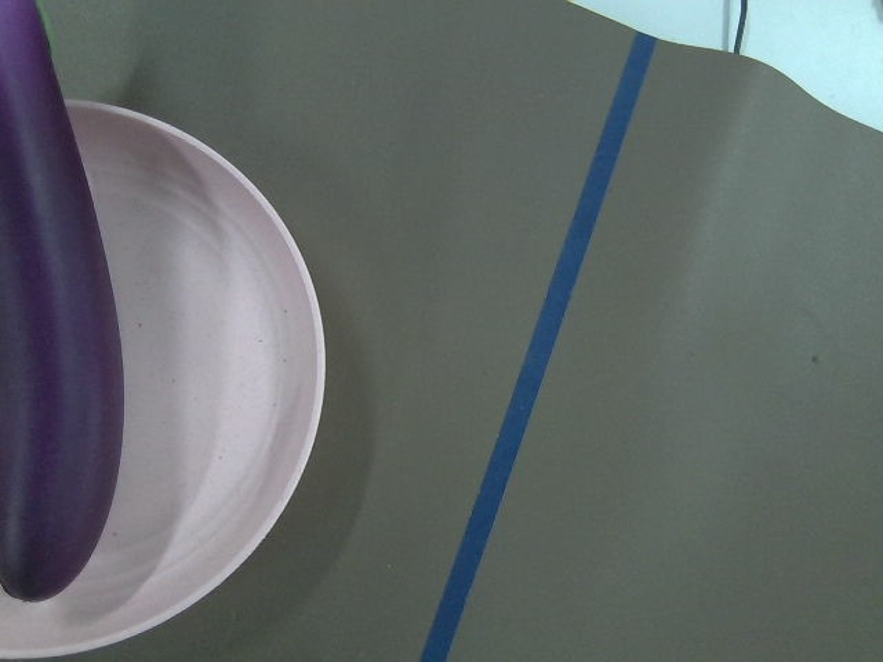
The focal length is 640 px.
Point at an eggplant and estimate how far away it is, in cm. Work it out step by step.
Location: (60, 330)
Opposite edges: (61, 93), (61, 589)
Span in the image = 589 - 93 = 496 px
Physical span ≈ 17.4 cm
Distance = focal length * physical span / span in the image = 640 * 17.4 / 496 = 22.5 cm
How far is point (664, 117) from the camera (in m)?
0.294
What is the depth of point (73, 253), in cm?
21.6
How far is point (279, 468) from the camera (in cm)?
24.5
